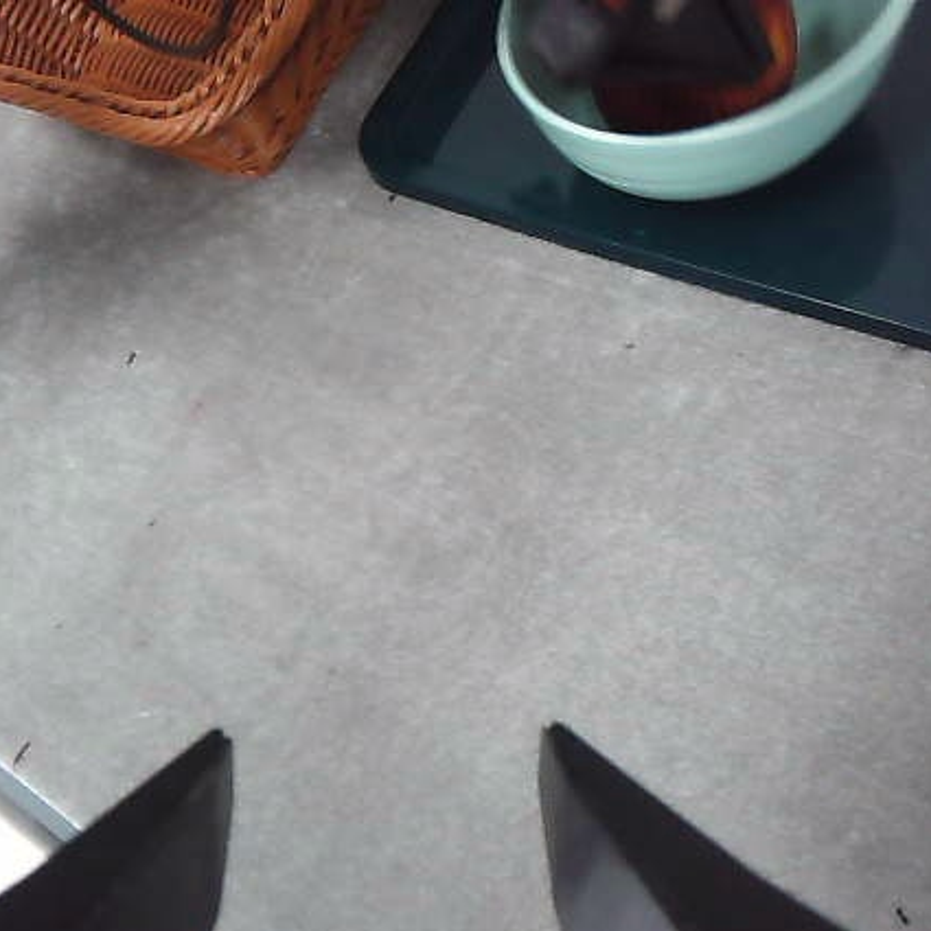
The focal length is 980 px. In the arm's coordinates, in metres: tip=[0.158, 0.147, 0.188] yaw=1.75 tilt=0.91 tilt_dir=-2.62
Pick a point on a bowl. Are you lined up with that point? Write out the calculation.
Bowl: at (715, 136)
Going straight down, the gripper lands at: (631, 900)
Gap right in the image ≈ 0.055 m
Gap up in the image ≈ 0.184 m
Image right, in the arm's axes = (cos(yaw), sin(yaw)) = (cos(1.75), sin(1.75)) = (-0.178, 0.984)
Image up, in the arm's axes = (-sin(yaw), cos(yaw)) = (-0.984, -0.178)
Move = gap right × image right + gap up × image up = 0.055 × (-0.178, 0.984) + 0.184 × (-0.984, -0.178) = (-0.191, 0.021) m
New position = tip + move = (0.158, 0.147) + (-0.191, 0.021) = (-0.033, 0.168) m
Length of the move = √((-0.191)² + 0.021²) = 0.192 m
Lined up (within 0.02 m)? 0.192 ≥ 0.02, so no
